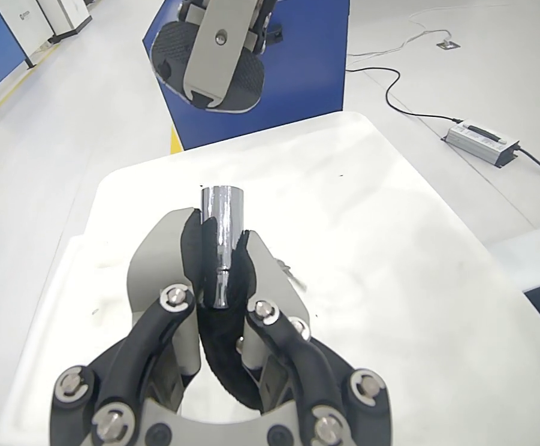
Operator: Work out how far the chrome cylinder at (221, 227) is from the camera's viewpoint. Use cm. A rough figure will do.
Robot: About 11 centimeters.
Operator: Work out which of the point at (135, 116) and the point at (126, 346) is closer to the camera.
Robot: The point at (126, 346).
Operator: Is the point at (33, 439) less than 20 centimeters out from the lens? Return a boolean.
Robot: False
